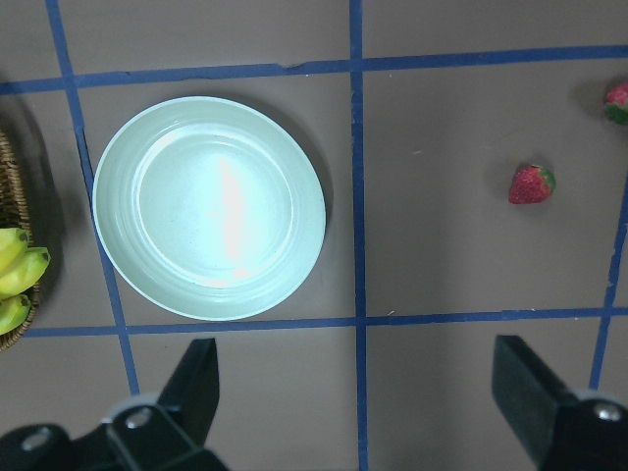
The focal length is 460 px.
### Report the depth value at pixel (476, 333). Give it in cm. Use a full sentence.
The range from the camera to pixel (476, 333) is 45.5 cm.

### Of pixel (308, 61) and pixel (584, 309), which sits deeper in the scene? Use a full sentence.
As for pixel (308, 61) and pixel (584, 309), the farther away is pixel (584, 309).

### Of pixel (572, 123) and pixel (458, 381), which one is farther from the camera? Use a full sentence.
Out of pixel (458, 381) and pixel (572, 123), the one further from the camera is pixel (458, 381).

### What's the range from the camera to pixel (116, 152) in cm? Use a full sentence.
The estimated depth of pixel (116, 152) from the camera is 38.0 cm.

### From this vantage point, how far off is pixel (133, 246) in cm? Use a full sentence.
Relative to the camera, pixel (133, 246) sits at a depth of 41.4 cm.

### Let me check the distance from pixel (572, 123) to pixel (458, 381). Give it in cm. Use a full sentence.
Pixel (572, 123) and pixel (458, 381) are 27.0 cm apart.

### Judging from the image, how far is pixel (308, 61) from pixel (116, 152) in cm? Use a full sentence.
Measured in 3D, the distance from pixel (308, 61) to pixel (116, 152) is 17.6 cm.

